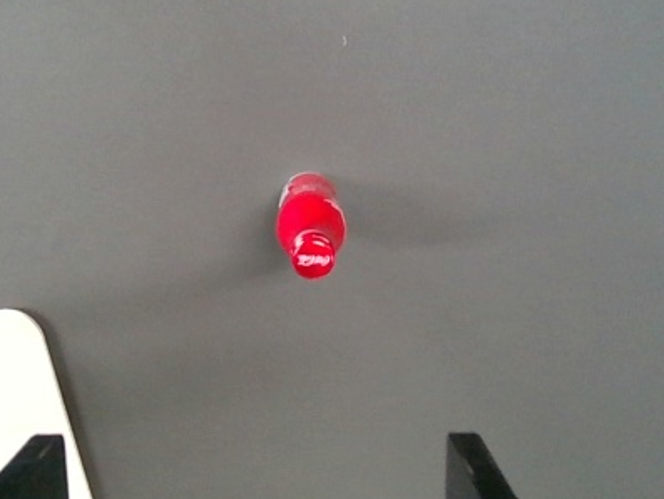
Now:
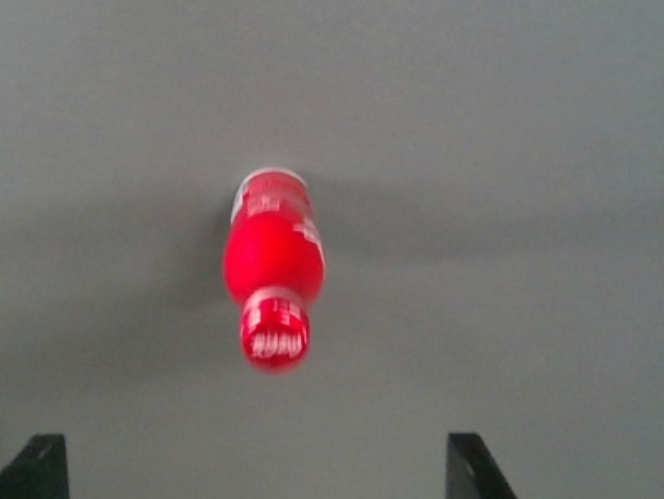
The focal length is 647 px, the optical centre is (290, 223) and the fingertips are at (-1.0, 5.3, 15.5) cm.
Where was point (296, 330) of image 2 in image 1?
[326, 253]
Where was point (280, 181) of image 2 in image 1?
[315, 178]
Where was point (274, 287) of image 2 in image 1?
[311, 229]
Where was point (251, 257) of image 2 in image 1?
[295, 215]
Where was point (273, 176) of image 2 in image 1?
[310, 176]
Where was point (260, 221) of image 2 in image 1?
[301, 197]
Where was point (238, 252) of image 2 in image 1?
[286, 214]
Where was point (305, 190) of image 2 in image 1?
[333, 186]
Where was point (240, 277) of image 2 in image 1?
[288, 225]
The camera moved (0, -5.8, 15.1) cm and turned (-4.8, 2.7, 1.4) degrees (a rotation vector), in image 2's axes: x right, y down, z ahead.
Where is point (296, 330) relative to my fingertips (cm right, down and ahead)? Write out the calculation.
In image 1: (326, 253)
Lens distortion: small
With the camera's turn undone = (326, 253) rotated by (4.8, -2.7, -1.4) degrees = (296, 198)
Disparity in y = 198 - 330 = -132 px
Pixels from centre = 198 - 223 = -25 px
Depth = (focal length · move down - pixels from centre · move ahead) / disparity = (647 · (-5.8) - (-25) · 15.1) / (-132) = (-3752.6 - (-377.5)) / (-132) = -3375.1 / (-132) = 25.6 cm
Right of the camera = (x - centre x) · depth / focal length = (296 - 290) · 25.6 / 647 = 0.2 cm
Down from the camera = (y - centre y) · depth / focal length = (330 - 223) · 25.6 / 647 = 4.2 cm
Offset = (right, down, depth) - fingertips = (0.2, 4.2, 25.6) - (-1.0, 5.3, 15.5) = (1.2, -1.1, 10.1) cm
Would the fingertips close on that exact spot? no
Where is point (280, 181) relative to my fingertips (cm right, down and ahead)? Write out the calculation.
In image 1: (315, 178)
Lens distortion: small
With the camera's turn undone = (315, 178) rotated by (4.8, -2.7, -1.4) degrees = (283, 123)
Disparity in y = 123 - 181 = -58 px
Pixels from centre = 123 - 223 = -100 px
Depth = (focal length · move down - pixels from centre · move ahead) / disparity = (647 · (-5.8) - (-100) · 15.1) / (-58) = (-3752.6 - (-1510)) / (-58) = -2242.6 / (-58) = 38.7 cm
Right of the camera = (x - centre x) · depth / focal length = (280 - 290) · 38.7 / 647 = -0.6 cm
Down from the camera = (y - centre y) · depth / focal length = (181 - 223) · 38.7 / 647 = -2.5 cm
Offset = (right, down, depth) - fingertips = (-0.6, -2.5, 38.7) - (-1.0, 5.3, 15.5) = (0.4, -7.8, 23.2) cm
Would the fingertips close on that exact spot? no
